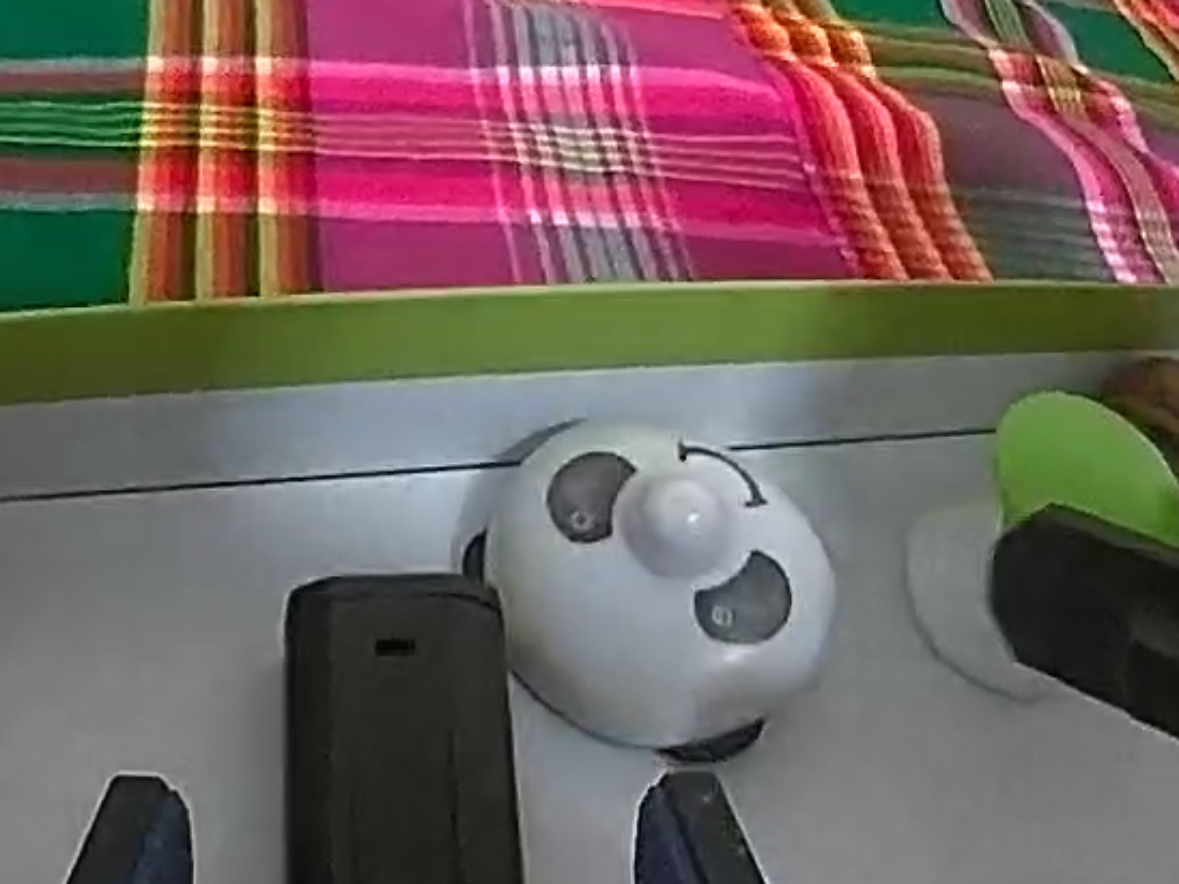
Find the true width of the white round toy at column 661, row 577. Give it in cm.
4.5 cm.

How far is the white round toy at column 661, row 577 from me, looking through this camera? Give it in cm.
15.8 cm.

